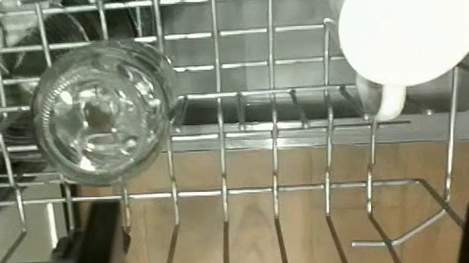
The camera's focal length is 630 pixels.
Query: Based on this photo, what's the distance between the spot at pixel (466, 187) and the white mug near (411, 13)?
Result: approx. 0.809 metres
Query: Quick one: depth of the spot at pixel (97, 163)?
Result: approx. 0.333 metres
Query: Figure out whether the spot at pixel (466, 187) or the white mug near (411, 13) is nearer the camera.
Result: the white mug near (411, 13)
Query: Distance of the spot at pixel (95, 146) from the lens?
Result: approx. 0.331 metres
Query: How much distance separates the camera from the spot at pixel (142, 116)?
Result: approx. 0.328 metres
